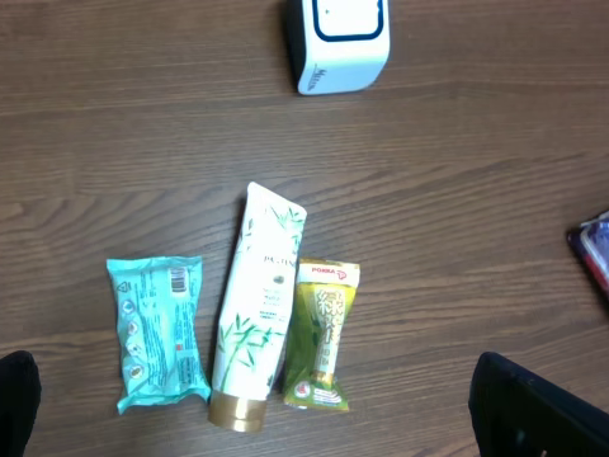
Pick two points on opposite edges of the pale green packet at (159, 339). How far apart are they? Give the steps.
Actual size ≈ 12.7 cm
Endpoints: (153, 257), (164, 404)
Size in the image = √((164 − 153)² + (404 − 257)²) = 147 px
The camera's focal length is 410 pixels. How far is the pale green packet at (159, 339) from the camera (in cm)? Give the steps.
Distance from the camera = focal length × actual size / size in the image = 410 × 12.7 / 147 = 35.4 cm
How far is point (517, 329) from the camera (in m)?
0.441
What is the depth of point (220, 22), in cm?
45.0
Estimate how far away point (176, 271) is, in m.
0.373
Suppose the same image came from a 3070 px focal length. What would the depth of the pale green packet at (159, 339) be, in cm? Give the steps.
Distance from the camera = focal length × actual size / size in the image = 3070 × 12.7 / 147 = 265.2 cm
